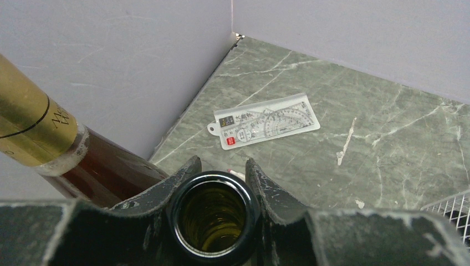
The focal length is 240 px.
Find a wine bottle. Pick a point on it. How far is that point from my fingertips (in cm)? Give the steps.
Where the fingertips would meet: at (224, 162), depth ~ 14.9 cm
Wine bottle: at (93, 171), depth ~ 13.0 cm
Ahead = object depth - fingertip depth = 13.0 - 14.9 = -1.9 cm
Right of the fingertips ~ -7.1 cm
Down from the fingertips ~ 0.3 cm
Straight-line distance = sqrt(ahead**2 + right**2 + down**2) = sqrt((-1.9)**2 + (-7.1)**2 + 0.3**2) = 7.4 cm
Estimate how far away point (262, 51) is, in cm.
52.5
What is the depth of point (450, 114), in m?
0.42
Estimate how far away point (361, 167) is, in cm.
37.9
